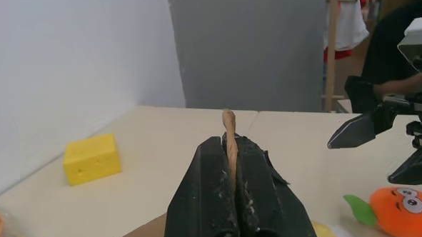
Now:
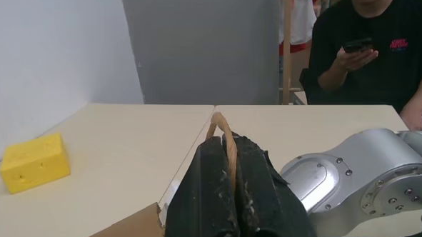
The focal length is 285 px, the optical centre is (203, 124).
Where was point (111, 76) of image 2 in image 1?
[157, 80]
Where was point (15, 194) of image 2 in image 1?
[74, 186]
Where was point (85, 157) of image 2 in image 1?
[134, 156]
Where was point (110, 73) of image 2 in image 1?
[156, 77]
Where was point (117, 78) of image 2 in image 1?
[162, 82]
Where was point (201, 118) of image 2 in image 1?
[243, 124]
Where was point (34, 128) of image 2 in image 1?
[89, 127]
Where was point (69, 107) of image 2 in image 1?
[119, 109]
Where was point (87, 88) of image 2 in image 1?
[135, 91]
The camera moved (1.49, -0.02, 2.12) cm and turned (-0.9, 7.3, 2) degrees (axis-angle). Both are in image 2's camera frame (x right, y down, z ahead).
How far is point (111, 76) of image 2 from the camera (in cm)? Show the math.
Same point in image 1: (157, 80)
Lens distortion: small
Corrected for the turn = (157, 80) rotated by (0.9, -7.3, -2) degrees = (117, 76)
Parallax in x = 117 - 111 = 6 px, too small to triangulate
Depth ~ 90.1 cm
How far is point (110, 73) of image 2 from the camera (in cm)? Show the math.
Same point in image 1: (156, 77)
Lens distortion: small
Corrected for the turn = (156, 77) rotated by (0.9, -7.3, -2) degrees = (116, 73)
Parallax in x = 116 - 110 = 6 px, too small to triangulate
Depth ~ 89.6 cm
